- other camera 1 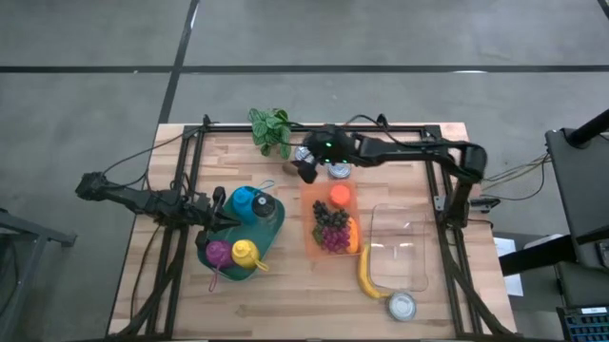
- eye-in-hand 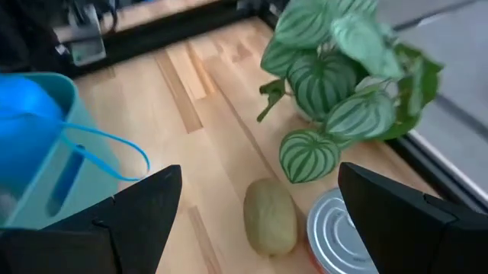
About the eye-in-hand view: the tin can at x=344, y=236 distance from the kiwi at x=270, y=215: 6.6 cm
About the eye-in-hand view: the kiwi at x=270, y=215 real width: 4.6 cm
